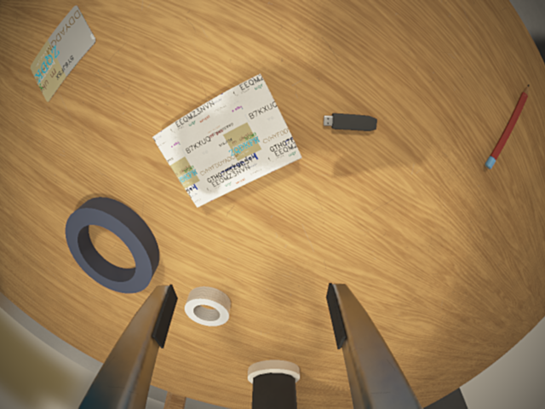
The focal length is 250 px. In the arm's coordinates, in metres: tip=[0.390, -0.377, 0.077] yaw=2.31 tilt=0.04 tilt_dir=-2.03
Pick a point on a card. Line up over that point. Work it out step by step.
Card: at (62, 52)
Spot straight below the gripper: (257, 195)
Offset right in the picture ~ -0.180 m
Offset up in the picture ~ 0.154 m
Picture right, in the arm's axes = (cos(yaw), sin(yaw)) = (cos(2.31), sin(2.31)) = (-0.674, 0.739)
Picture up, in the arm's axes = (-sin(yaw), cos(yaw)) = (-0.739, -0.674)
Move = offset right * picture right + offset up * picture up = -0.180 * (-0.674, 0.739) + 0.154 * (-0.739, -0.674) = (0.008, -0.237) m
Target = tip + move = (0.390, -0.377) + (0.008, -0.237) = (0.398, -0.614) m
Length of the move = sqrt(0.008**2 + (-0.237)**2) = 0.237 m
Lined up before the move (within 0.02 m)? 0.237 >= 0.02, so no
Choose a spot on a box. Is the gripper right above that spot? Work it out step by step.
Box: at (228, 141)
Spot straight below the gripper: (257, 195)
Offset right in the picture ~ -0.017 m
Offset up in the picture ~ 0.052 m
Picture right, in the arm's axes = (cos(yaw), sin(yaw)) = (cos(2.31), sin(2.31)) = (-0.674, 0.739)
Picture up, in the arm's axes = (-sin(yaw), cos(yaw)) = (-0.739, -0.674)
Move = offset right * picture right + offset up * picture up = -0.017 * (-0.674, 0.739) + 0.052 * (-0.739, -0.674) = (-0.027, -0.048) m
Target = tip + move = (0.390, -0.377) + (-0.027, -0.048) = (0.363, -0.425) m
Length of the move = sqrt((-0.027)**2 + (-0.048)**2) = 0.055 m
Lined up (within 0.02 m)? 0.055 >= 0.02, so no
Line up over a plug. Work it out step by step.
Plug: at (350, 122)
Spot straight below the gripper: (257, 195)
Offset right in the picture ~ 0.073 m
Offset up in the picture ~ 0.064 m
Picture right, in the arm's axes = (cos(yaw), sin(yaw)) = (cos(2.31), sin(2.31)) = (-0.674, 0.739)
Picture up, in the arm's axes = (-sin(yaw), cos(yaw)) = (-0.739, -0.674)
Move = offset right * picture right + offset up * picture up = 0.073 * (-0.674, 0.739) + 0.064 * (-0.739, -0.674) = (-0.096, 0.011) m
Target = tip + move = (0.390, -0.377) + (-0.096, 0.011) = (0.294, -0.366) m
Length of the move = sqrt((-0.096)**2 + 0.011**2) = 0.097 m
Lined up before the move (within 0.02 m)? 0.097 >= 0.02, so no
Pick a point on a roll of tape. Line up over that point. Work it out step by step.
Roll of tape: at (127, 231)
Spot straight below the gripper: (257, 195)
Offset right in the picture ~ -0.121 m
Offset up in the picture ~ -0.021 m
Picture right, in the arm's axes = (cos(yaw), sin(yaw)) = (cos(2.31), sin(2.31)) = (-0.674, 0.739)
Picture up, in the arm's axes = (-sin(yaw), cos(yaw)) = (-0.739, -0.674)
Move = offset right * picture right + offset up * picture up = -0.121 * (-0.674, 0.739) + (-0.021) * (-0.739, -0.674) = (0.097, -0.075) m
Target = tip + move = (0.390, -0.377) + (0.097, -0.075) = (0.487, -0.452) m
Length of the move = sqrt(0.097**2 + (-0.075)**2) = 0.123 m
Lined up before the move (within 0.02 m)? 0.123 >= 0.02, so no
